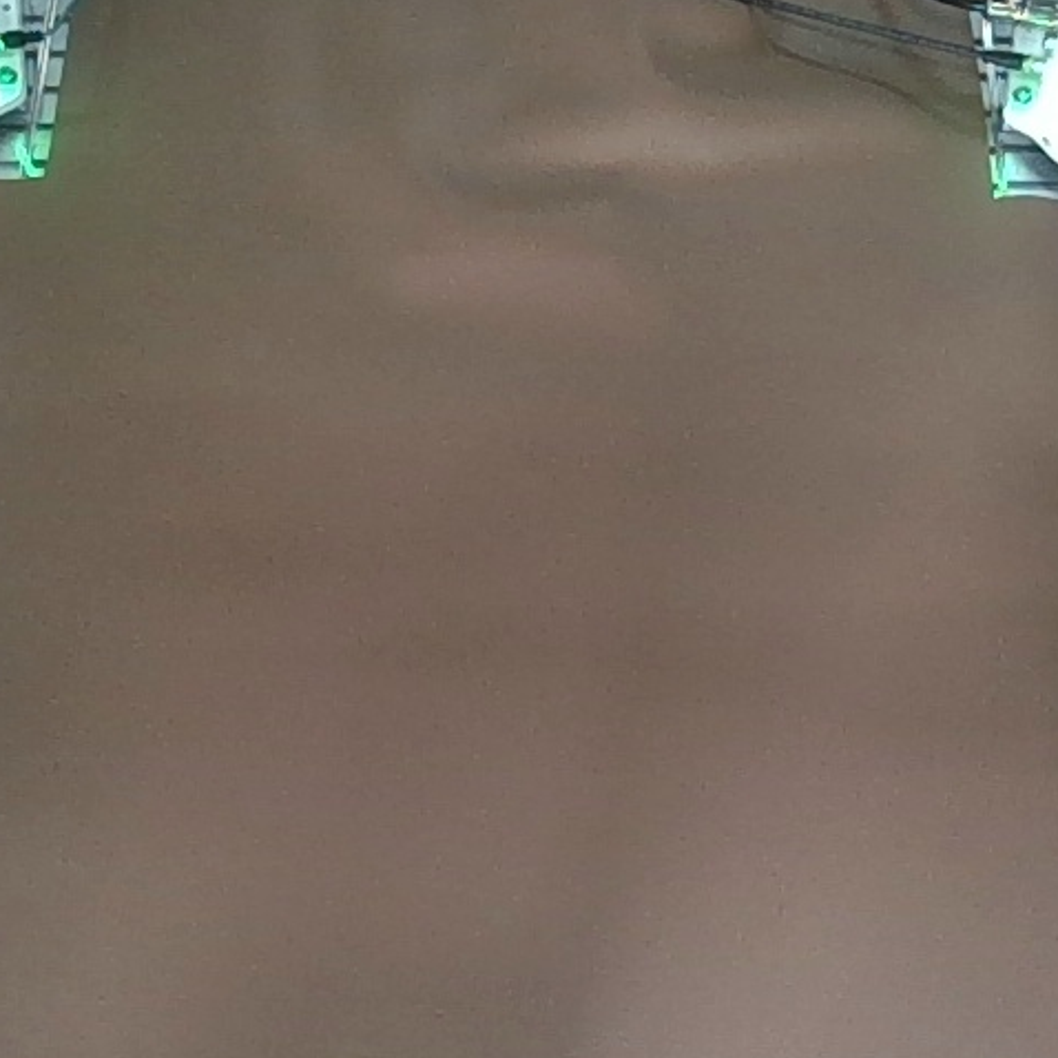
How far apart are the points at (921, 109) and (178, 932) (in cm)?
93.4
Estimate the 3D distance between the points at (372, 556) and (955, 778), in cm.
47.6
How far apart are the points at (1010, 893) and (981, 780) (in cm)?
8.6
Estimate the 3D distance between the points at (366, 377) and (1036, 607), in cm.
56.5
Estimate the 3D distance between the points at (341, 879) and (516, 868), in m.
0.128
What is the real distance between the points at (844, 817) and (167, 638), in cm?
53.1
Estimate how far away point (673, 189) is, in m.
1.236
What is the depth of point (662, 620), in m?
1.118
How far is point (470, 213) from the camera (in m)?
1.215
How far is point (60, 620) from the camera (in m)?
1.117
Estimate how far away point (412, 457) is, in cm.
116.3
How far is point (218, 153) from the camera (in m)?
1.253
